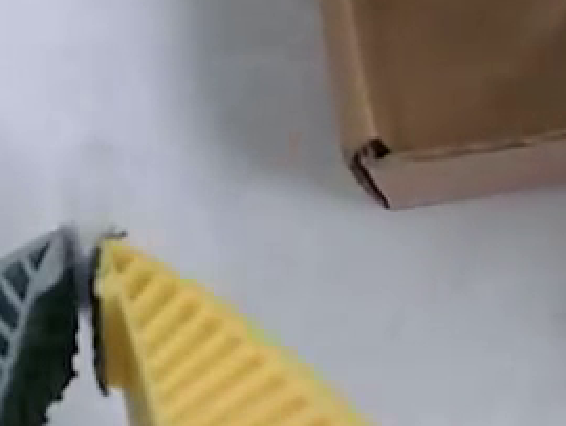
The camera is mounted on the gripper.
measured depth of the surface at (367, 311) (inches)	7.0
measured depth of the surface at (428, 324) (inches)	6.9
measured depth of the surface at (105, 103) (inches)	7.7
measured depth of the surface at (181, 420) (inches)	4.0
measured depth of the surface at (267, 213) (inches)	7.3
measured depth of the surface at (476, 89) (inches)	7.1
